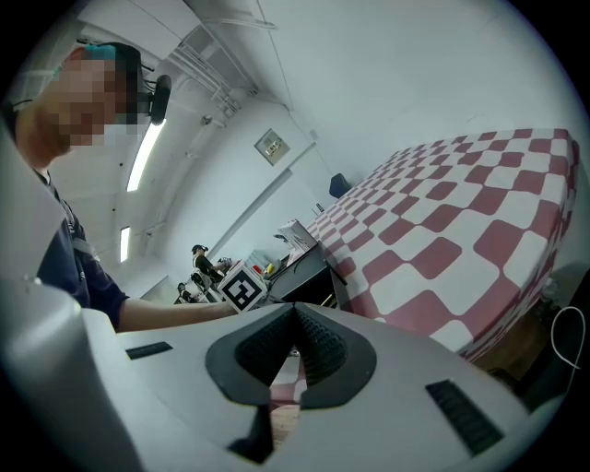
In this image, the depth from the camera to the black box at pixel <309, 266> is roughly 35.9 centimetres.
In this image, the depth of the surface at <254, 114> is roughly 211.0 centimetres.
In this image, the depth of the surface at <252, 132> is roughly 224.0 centimetres.
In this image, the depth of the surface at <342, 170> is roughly 208.1 centimetres.
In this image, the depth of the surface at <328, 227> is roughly 69.0 centimetres.
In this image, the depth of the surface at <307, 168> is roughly 241.8 centimetres.
